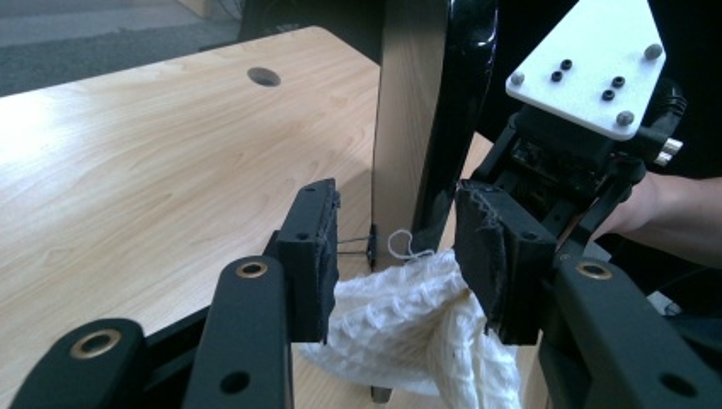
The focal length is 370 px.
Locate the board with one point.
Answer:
[404,111]

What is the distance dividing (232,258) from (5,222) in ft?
0.563

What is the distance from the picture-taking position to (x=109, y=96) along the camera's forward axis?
16.22 inches

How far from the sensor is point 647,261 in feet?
1.774

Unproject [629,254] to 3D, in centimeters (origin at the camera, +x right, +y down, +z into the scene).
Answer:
(40.7, 7.6, 55.6)

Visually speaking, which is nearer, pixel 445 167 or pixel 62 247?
pixel 445 167

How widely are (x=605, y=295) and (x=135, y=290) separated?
320mm

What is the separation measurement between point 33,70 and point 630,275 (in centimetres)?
175.4

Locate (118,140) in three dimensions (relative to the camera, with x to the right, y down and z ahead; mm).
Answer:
(-249, -66, 377)

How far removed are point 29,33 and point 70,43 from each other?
0.121 m

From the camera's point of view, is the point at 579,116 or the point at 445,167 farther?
the point at 579,116

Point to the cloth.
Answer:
[401,316]

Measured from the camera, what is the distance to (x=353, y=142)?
0.523m

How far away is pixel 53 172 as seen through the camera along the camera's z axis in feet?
1.075

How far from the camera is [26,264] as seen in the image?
273 mm

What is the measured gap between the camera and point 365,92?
625 millimetres

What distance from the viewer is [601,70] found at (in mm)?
145

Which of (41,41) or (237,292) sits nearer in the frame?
(237,292)

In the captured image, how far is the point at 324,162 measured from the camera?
18.57 inches
